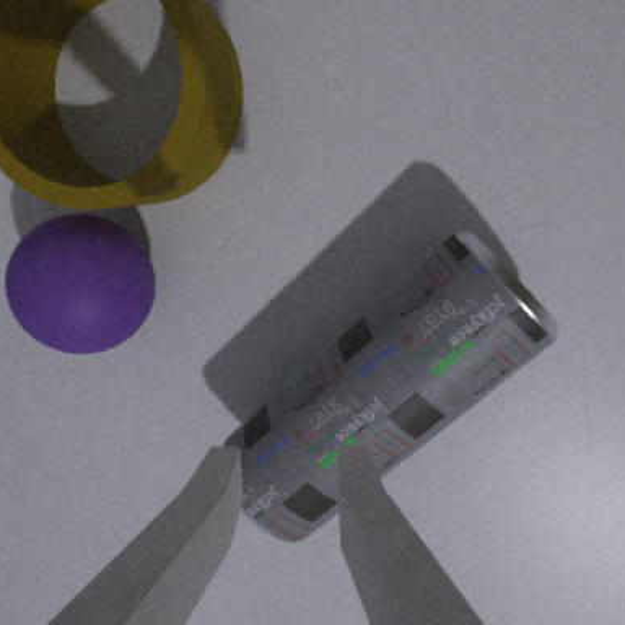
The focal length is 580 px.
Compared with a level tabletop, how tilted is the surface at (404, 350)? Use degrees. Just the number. 24
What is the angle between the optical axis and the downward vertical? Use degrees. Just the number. 16
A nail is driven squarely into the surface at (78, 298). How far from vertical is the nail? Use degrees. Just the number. 26
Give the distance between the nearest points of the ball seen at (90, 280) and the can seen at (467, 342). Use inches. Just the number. 2
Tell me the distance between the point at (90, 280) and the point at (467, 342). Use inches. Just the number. 5
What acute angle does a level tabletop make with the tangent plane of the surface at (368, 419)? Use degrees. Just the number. 3
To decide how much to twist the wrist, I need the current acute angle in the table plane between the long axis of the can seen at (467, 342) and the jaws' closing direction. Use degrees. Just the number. 43
